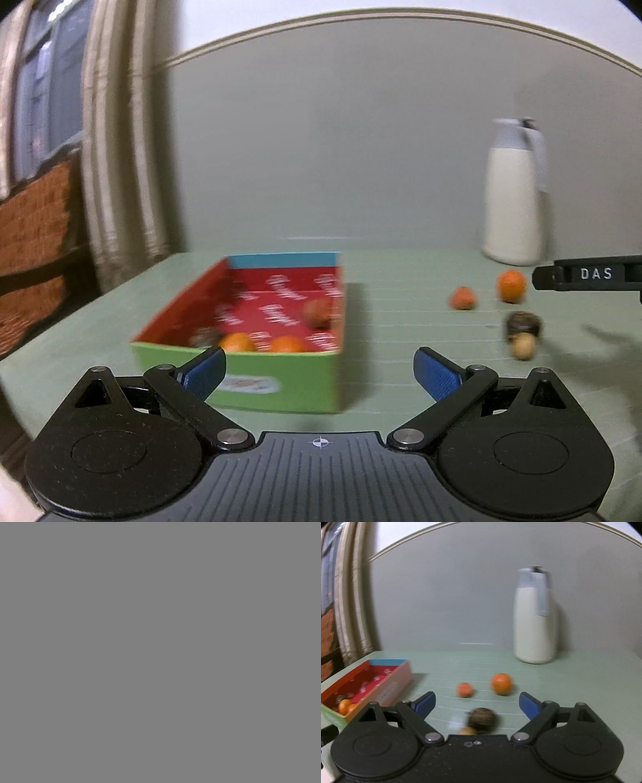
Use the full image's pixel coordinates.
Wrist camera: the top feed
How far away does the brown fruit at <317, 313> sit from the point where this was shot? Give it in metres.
0.325 m

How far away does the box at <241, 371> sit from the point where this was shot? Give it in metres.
0.201 m

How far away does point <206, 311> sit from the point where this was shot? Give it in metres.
0.345 m

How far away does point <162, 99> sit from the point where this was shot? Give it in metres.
0.635 m

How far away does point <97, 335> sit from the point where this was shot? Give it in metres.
0.325 m

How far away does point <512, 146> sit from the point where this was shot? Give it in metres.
0.407 m

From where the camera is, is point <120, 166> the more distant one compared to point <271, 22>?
Yes

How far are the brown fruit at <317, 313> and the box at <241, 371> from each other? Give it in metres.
0.138 m

